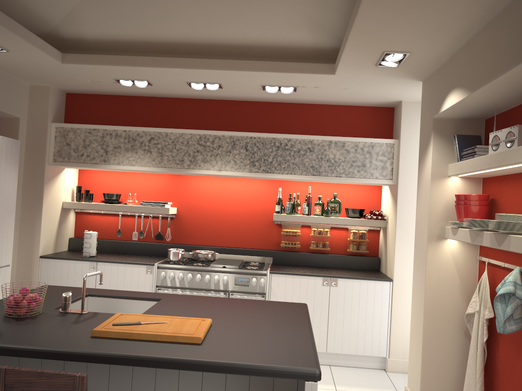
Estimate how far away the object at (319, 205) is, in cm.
570.1
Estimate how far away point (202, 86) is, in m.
4.800
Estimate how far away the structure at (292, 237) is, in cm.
579.7
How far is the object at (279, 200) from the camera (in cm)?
563.6
